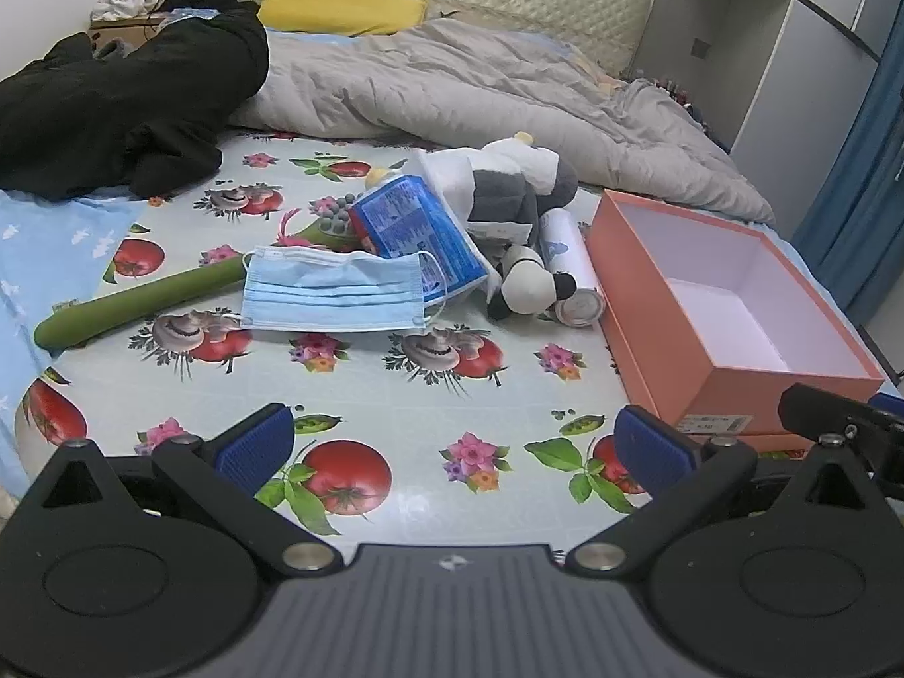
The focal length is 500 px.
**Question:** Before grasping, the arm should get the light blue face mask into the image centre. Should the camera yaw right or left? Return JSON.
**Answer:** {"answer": "left"}

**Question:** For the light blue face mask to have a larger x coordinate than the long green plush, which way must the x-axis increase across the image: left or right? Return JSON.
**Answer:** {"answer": "right"}

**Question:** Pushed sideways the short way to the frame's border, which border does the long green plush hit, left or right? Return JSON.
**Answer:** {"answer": "left"}

